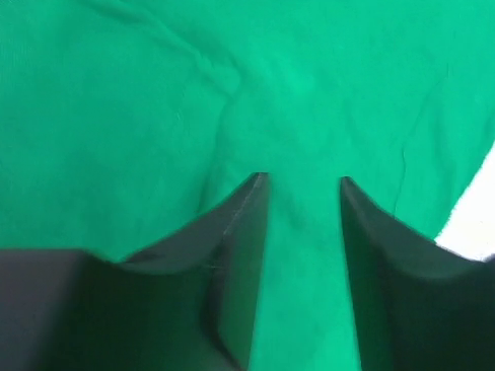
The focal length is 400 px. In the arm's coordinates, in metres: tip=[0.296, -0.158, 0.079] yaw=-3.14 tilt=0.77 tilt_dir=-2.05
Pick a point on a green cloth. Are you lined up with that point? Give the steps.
Green cloth: at (192, 40)
Where the gripper would land if lowered straight down: (252, 146)
Gap right in the picture ~ -0.028 m
Gap up in the picture ~ 0.053 m
Picture right, in the arm's axes = (cos(yaw), sin(yaw)) = (cos(-3.14), sin(-3.14)) = (-1.000, -0.002)
Picture up, in the arm's axes = (-sin(yaw), cos(yaw)) = (0.002, -1.000)
Move = gap right * picture right + gap up * picture up = -0.028 * (-1.000, -0.002) + 0.053 * (0.002, -1.000) = (0.028, -0.053) m
Goal = tip + move = (0.296, -0.158) + (0.028, -0.053) = (0.324, -0.211) m
Distance to move = sqrt(0.028**2 + (-0.053)**2) = 0.060 m
Lined up (within 0.02 m)? 0.060 >= 0.02, so no
